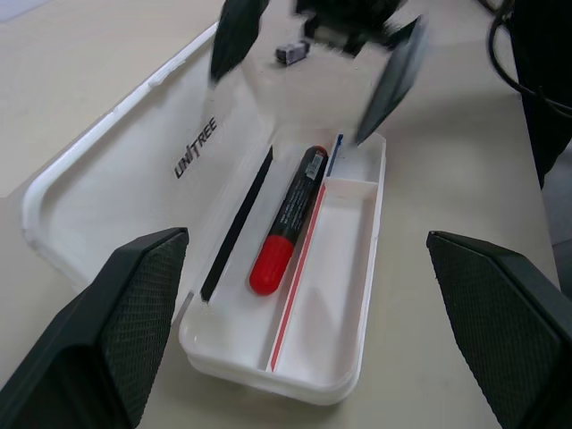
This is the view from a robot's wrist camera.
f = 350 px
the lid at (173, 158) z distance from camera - 18.7 centimeters.
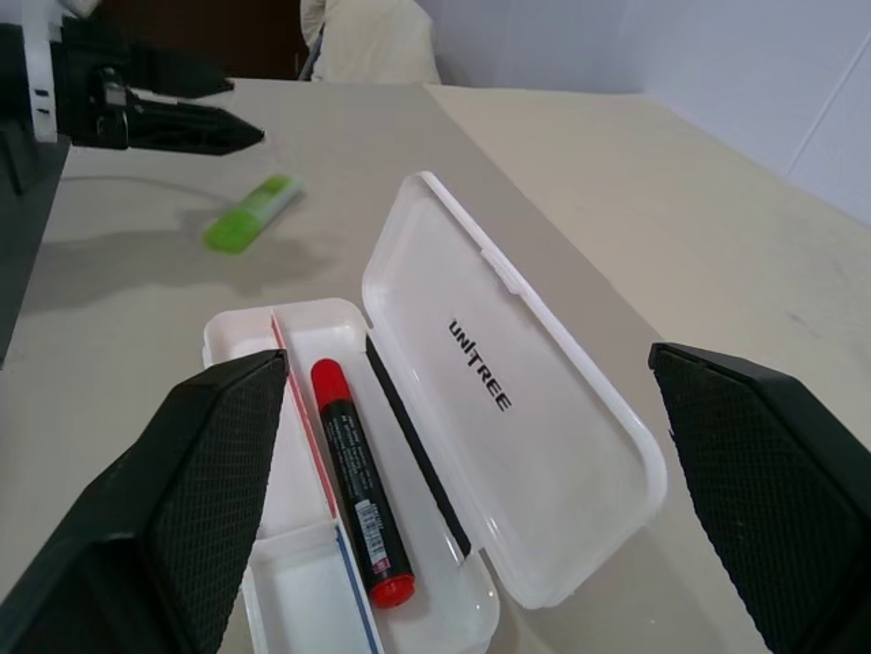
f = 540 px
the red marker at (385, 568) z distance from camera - 20.1 centimeters.
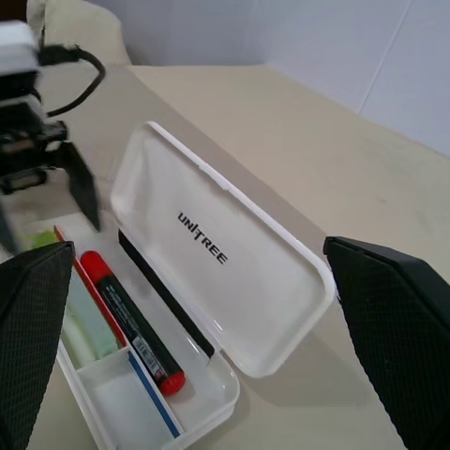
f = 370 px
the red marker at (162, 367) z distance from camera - 22.3 centimeters.
